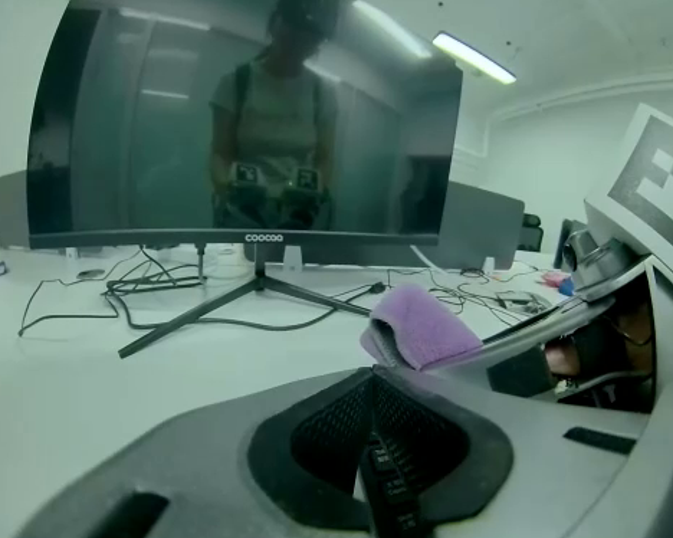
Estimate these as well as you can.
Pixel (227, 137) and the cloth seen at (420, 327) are 259 millimeters apart.
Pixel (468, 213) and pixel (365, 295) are 382 millimeters apart.
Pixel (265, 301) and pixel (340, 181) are 205 millimeters apart.
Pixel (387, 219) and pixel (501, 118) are 4166 millimeters apart.
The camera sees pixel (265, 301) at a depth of 326 millimeters.
